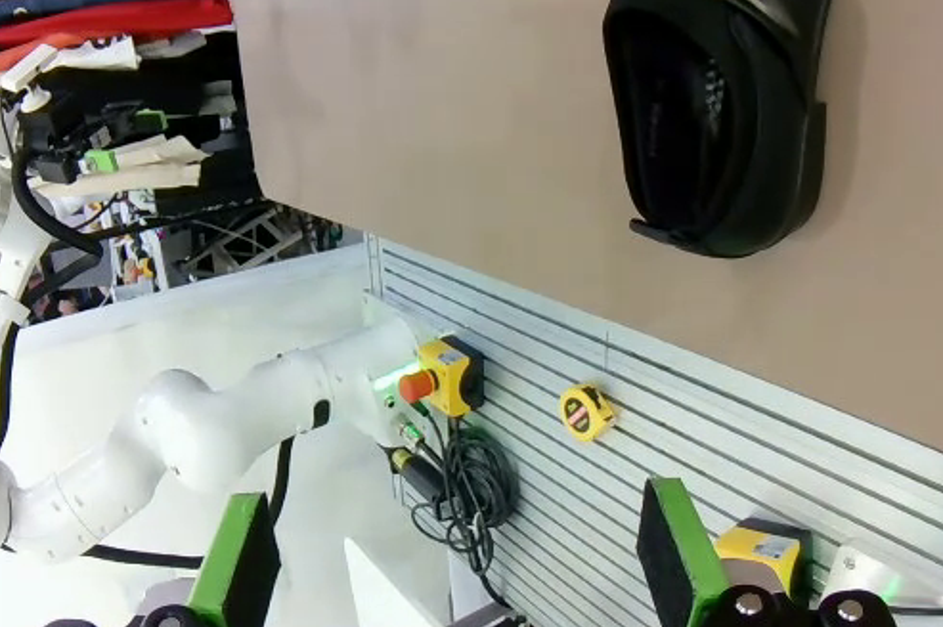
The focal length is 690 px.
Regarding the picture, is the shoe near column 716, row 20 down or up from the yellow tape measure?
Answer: up
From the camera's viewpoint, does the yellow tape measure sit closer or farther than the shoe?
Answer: farther
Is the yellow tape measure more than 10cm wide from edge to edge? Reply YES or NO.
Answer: NO
